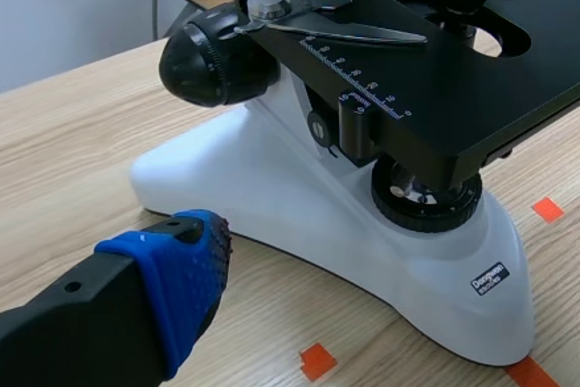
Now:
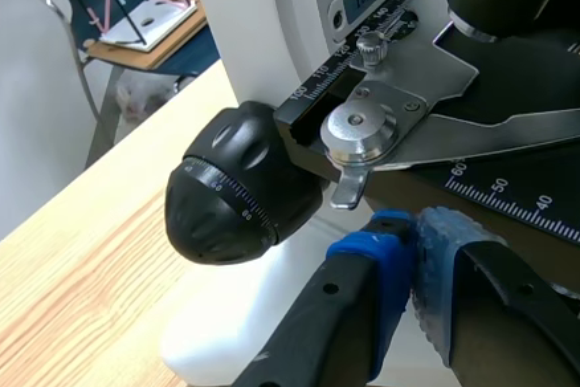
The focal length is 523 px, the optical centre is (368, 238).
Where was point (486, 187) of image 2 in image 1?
[318, 48]
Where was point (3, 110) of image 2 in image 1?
[77, 7]
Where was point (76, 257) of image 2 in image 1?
[95, 107]
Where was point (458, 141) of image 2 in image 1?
[318, 25]
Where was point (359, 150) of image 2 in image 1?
[263, 11]
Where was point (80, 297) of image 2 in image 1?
[87, 133]
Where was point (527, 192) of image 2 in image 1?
[336, 54]
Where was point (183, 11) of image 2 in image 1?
out of view
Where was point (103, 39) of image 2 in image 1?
out of view
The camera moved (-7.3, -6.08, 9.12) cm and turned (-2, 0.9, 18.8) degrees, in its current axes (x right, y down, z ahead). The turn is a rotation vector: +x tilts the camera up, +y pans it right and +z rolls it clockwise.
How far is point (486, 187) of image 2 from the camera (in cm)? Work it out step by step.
Match in image 1: (318, 48)
Lens distortion: small
Without the rotation = (318, 48) rotated by (2, -0.9, -18.8) degrees = (247, 55)
Shift in x = 247 - 486 = -239 px
Pixels from centre = 247 - 368 = -121 px
Depth = (focal length * move right - pixels from centre * move ahead) / shift = (523 * (-7.3) - (-121) * 9.12) / (-239) = (-3817.9 - (-1103.52)) / (-239) = -2714.38 / (-239) = 11.4 cm
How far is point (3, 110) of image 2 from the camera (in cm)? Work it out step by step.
Match in image 1: (77, 7)
Lens distortion: too large to triangulate
Depth ~ 115.9 cm
